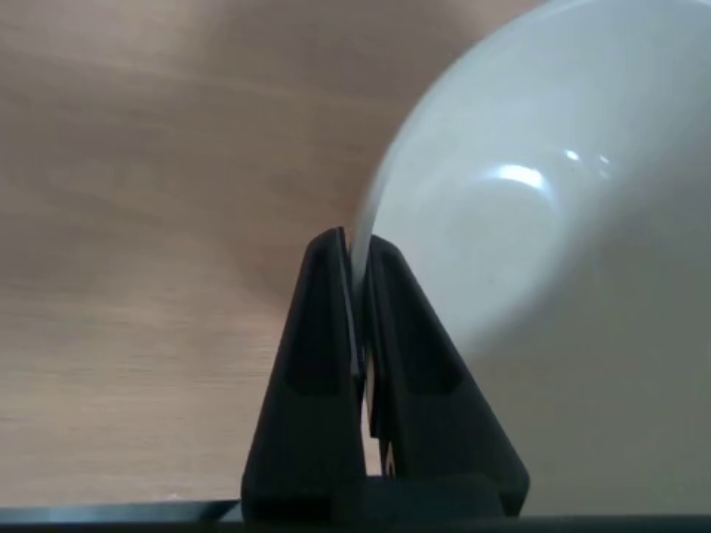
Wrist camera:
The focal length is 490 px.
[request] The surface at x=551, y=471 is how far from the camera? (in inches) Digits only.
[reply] 5.9
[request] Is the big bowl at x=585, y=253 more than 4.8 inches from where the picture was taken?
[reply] Yes
